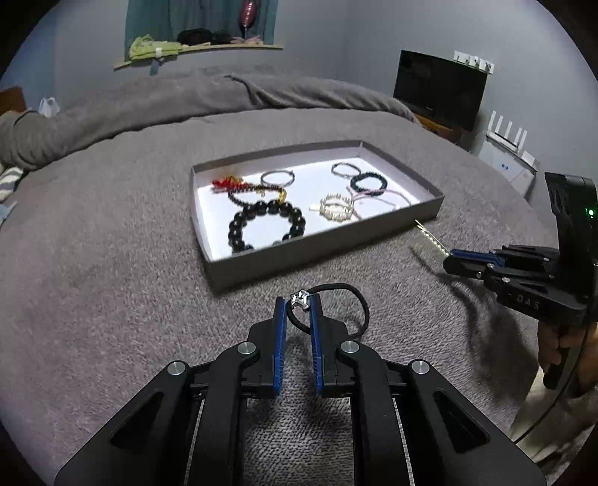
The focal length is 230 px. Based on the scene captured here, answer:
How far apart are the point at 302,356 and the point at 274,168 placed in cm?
27.5

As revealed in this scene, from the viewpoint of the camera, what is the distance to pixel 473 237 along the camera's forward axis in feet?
0.819

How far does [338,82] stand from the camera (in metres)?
0.734

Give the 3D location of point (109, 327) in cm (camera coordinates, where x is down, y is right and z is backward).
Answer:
(6.8, -16.1, -13.7)

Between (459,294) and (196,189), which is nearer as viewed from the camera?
(459,294)

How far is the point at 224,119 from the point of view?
1.801ft

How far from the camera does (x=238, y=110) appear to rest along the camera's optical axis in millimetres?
615

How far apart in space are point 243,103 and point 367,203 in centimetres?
58.0

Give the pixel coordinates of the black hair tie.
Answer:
(347, 299)

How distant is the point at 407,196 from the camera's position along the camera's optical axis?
0.310 m

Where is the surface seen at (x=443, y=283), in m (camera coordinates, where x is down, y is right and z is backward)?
(0.036, 0.142, -0.193)

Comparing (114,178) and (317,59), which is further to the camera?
(317,59)

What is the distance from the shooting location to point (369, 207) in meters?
0.279

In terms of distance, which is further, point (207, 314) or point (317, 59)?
point (317, 59)

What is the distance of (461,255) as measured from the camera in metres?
0.176

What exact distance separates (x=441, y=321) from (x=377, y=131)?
1.866 ft

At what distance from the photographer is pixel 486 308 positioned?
176 mm

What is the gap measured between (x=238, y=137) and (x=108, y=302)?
41.0 centimetres
